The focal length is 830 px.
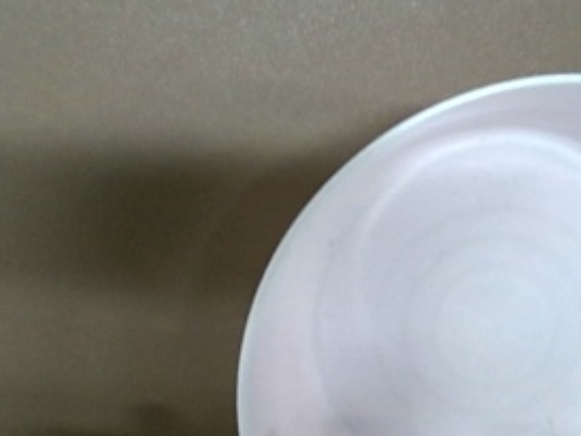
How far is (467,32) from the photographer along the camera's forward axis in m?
0.183

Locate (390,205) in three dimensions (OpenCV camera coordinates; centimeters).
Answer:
(2.2, -0.3, 18.7)

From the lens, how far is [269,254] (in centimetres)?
19.1

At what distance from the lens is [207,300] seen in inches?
7.56

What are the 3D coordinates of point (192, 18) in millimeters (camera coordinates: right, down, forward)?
(-22, -44, 180)

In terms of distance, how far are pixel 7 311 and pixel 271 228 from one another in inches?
2.53

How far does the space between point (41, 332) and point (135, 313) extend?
0.073ft

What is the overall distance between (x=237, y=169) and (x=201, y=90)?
0.064ft

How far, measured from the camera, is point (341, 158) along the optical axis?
18.8 centimetres

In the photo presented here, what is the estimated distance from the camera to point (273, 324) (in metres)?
0.174

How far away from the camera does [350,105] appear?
185mm

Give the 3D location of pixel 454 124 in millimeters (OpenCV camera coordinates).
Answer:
(34, -20, 174)

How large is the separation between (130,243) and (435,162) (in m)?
0.071

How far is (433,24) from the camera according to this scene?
182 mm

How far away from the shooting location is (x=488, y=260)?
0.191 meters

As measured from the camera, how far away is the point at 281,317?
0.584 feet

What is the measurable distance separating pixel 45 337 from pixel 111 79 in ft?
0.203

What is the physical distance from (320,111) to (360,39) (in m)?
0.018
